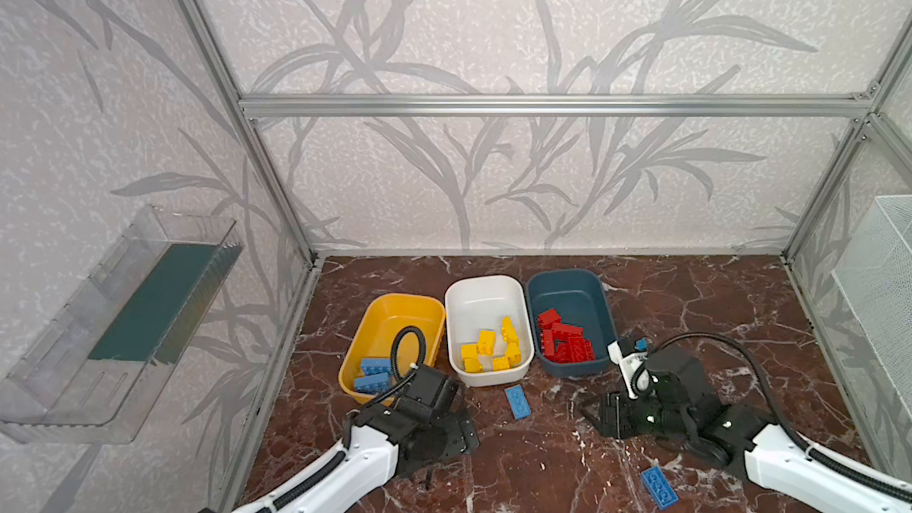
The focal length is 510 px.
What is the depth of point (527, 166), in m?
1.091
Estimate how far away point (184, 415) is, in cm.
84.4
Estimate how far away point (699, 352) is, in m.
1.055
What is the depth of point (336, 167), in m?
1.083
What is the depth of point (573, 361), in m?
0.992
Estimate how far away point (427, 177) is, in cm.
110.6
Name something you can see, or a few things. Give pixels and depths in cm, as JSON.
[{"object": "blue lego", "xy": [654, 478], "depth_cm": 86.7}, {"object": "blue lego near bins", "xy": [519, 406], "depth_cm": 97.0}, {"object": "red lego cluster", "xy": [562, 343], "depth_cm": 103.8}, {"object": "dark teal plastic bin", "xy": [582, 297], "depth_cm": 113.6}, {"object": "white plastic bin", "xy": [474, 304], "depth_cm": 111.5}]
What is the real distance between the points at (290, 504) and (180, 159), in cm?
65.7
